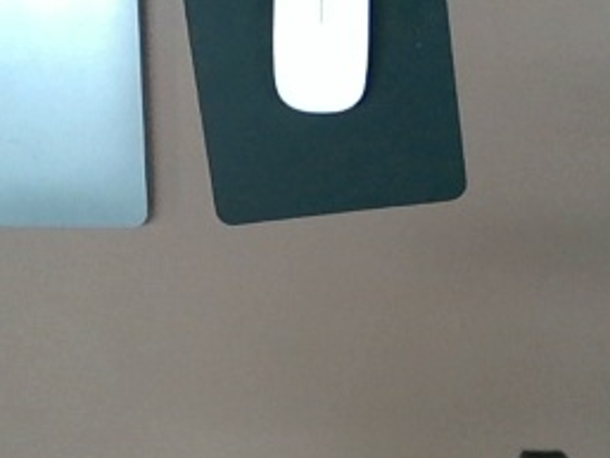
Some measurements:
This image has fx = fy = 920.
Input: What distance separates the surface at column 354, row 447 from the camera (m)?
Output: 0.645 m.
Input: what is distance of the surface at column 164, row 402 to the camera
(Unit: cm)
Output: 64.4 cm.
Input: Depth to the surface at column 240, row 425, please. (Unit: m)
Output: 0.646 m.
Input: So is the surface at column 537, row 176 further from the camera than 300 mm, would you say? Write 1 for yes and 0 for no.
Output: 1
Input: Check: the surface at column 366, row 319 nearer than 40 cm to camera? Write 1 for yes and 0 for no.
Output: 0
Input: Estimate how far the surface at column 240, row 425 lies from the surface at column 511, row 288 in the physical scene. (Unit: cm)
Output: 20.7 cm.
